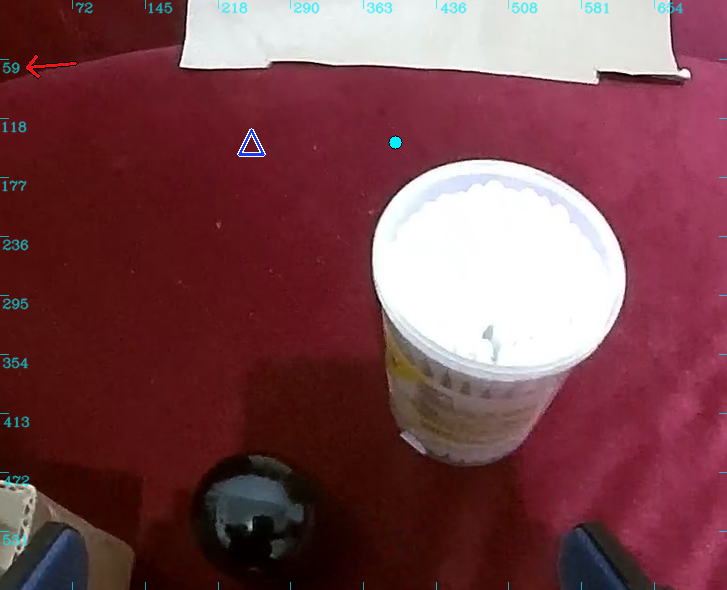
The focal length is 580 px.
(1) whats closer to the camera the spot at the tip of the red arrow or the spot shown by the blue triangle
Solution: The spot shown by the blue triangle
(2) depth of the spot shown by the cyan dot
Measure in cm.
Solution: 27.3 centimetres
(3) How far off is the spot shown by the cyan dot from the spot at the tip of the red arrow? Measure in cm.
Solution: 31.8 centimetres
